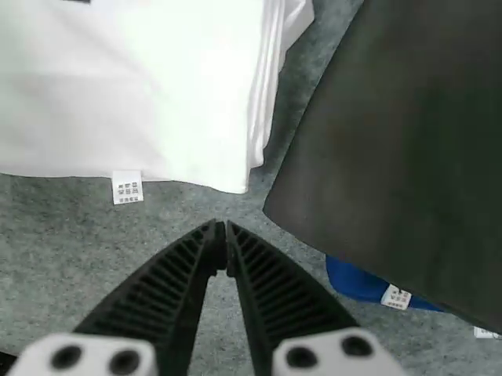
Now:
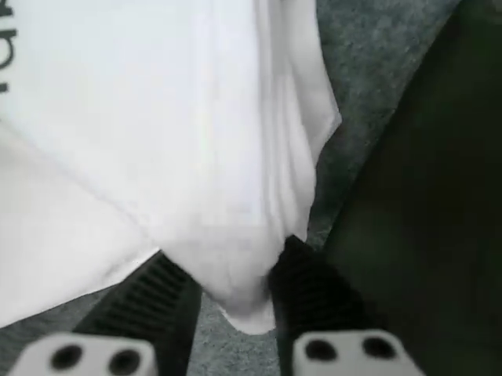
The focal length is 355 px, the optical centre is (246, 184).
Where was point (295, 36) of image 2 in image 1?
out of view
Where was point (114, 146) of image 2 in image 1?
out of view
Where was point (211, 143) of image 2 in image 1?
out of view
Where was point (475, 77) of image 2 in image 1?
out of view
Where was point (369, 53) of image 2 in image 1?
out of view
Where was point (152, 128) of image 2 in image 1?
out of view
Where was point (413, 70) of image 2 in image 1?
out of view
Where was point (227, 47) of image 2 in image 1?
out of view
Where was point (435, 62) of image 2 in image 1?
out of view
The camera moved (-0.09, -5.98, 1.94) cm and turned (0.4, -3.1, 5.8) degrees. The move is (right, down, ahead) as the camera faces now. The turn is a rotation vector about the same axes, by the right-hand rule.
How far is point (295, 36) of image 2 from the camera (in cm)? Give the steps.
Match in image 1: out of view, so can't triangulate
Estimated depth ≈ 11.2 cm
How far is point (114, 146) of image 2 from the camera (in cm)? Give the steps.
Match in image 1: out of view, so can't triangulate
Estimated depth ≈ 11.9 cm
